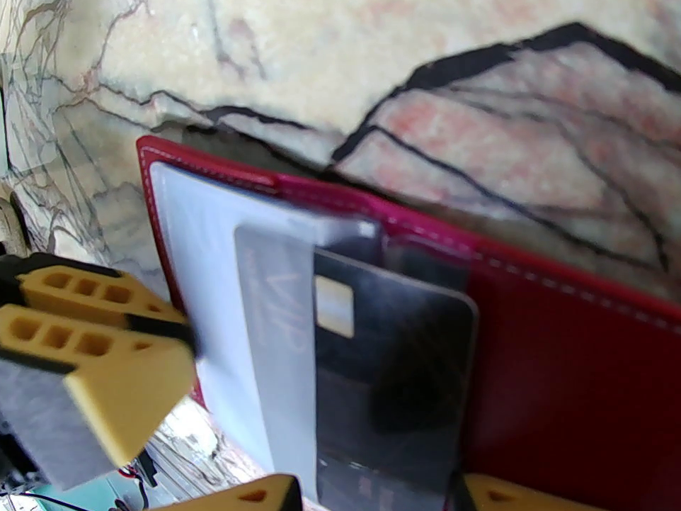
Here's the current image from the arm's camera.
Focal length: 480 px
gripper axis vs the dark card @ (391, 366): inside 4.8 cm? yep
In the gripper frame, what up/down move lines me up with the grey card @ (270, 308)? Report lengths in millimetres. It's 20 mm up.
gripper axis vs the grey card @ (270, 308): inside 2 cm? nope
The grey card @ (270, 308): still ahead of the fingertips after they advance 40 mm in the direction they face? nope
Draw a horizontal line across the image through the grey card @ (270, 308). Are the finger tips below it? Yep.
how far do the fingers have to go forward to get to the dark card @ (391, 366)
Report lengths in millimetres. The dark card @ (391, 366) is 8 mm ahead.
